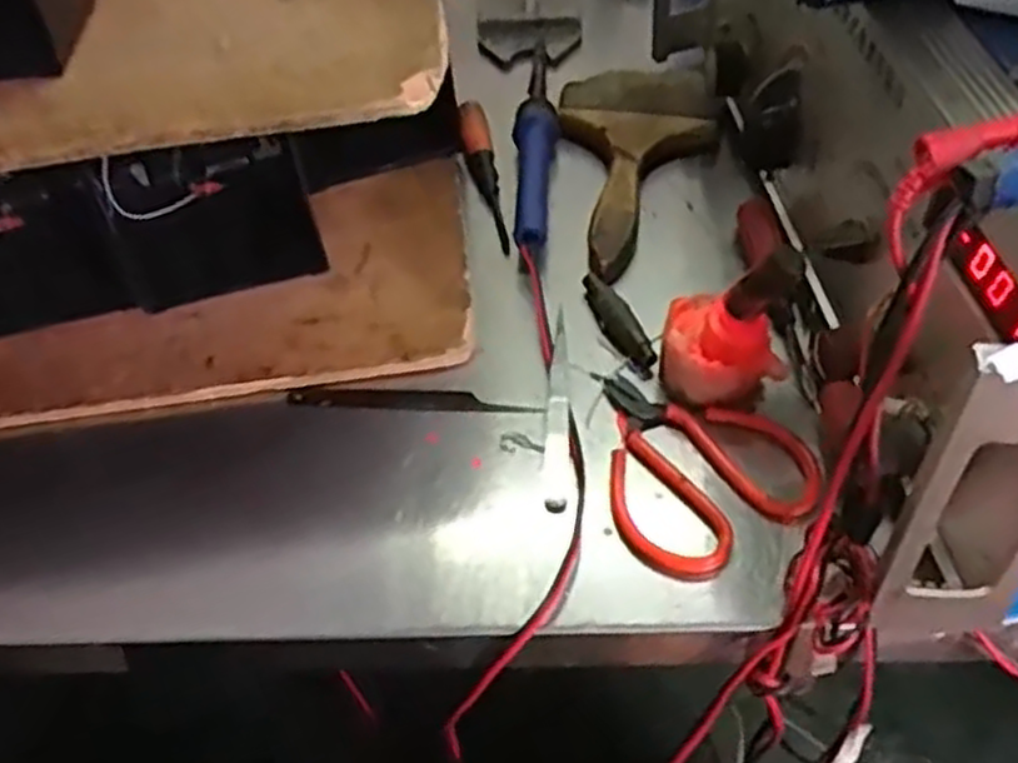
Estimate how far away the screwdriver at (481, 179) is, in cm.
55.2
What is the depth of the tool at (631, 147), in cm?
54.5
